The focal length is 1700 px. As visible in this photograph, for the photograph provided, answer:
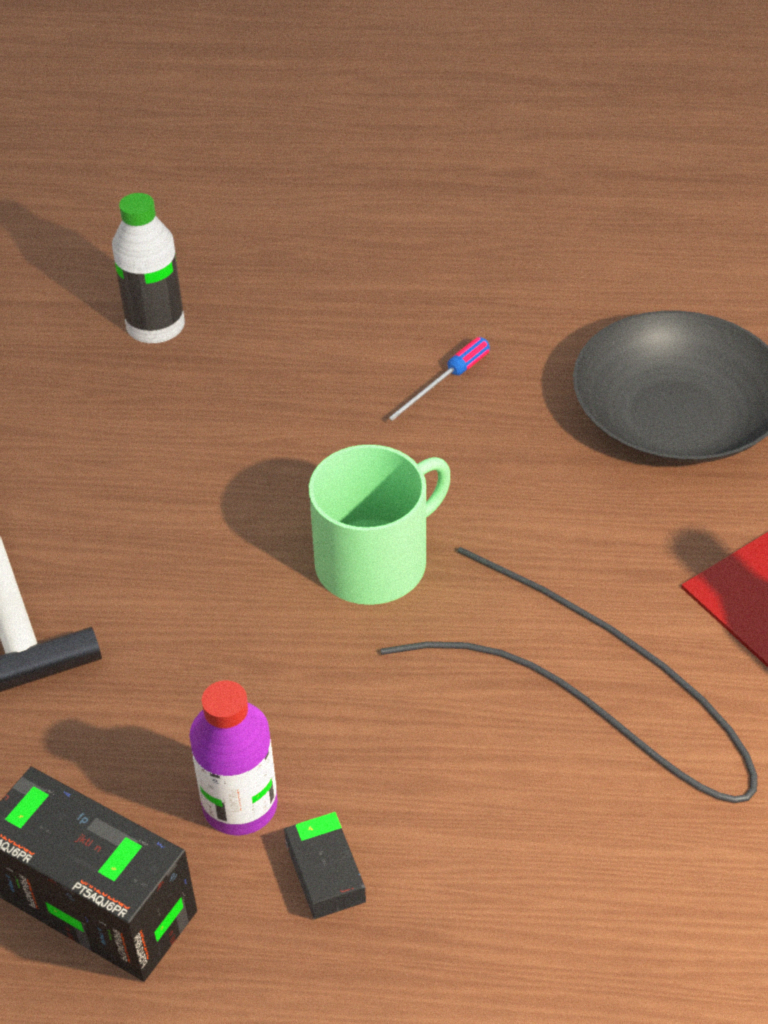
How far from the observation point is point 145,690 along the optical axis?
4.243ft

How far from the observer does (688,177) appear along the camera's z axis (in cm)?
170.8

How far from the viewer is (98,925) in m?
1.105

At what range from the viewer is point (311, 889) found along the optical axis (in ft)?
3.776

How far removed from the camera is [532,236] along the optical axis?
165.0cm

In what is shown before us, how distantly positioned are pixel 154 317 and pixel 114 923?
628mm

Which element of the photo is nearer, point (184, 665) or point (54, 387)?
point (184, 665)

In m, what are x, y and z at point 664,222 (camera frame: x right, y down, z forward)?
(0.274, -0.283, 1.661)

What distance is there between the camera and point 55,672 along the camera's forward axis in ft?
4.243

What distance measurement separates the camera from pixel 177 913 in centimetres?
113.6

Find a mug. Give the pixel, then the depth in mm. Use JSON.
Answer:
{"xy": [372, 501], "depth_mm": 1385}

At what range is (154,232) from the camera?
1.483m

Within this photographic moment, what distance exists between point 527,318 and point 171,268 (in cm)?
32.9

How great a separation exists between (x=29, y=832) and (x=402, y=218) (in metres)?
0.789

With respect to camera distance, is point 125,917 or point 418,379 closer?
point 125,917

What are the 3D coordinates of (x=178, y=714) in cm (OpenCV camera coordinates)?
(-15.5, 15.2, 127.8)

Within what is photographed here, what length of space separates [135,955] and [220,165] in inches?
35.46

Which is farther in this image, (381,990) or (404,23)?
(404,23)
